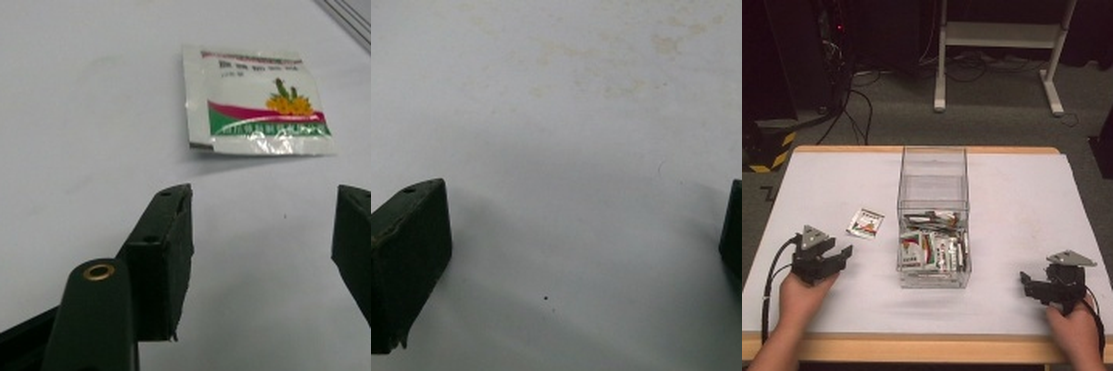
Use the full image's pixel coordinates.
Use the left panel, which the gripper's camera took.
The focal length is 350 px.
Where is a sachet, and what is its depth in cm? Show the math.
Pixel: (259, 109)
Edges: (187, 100), (318, 100)
Size in pixels = 318 - 187 = 131 px
Actual size ≈ 6.9 cm
Depth = focal length * actual size / size in pixels = 350 * 6.9 / 131 = 18.4 cm
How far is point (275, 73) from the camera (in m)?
0.196
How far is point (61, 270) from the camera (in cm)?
12.9
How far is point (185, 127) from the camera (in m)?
0.172
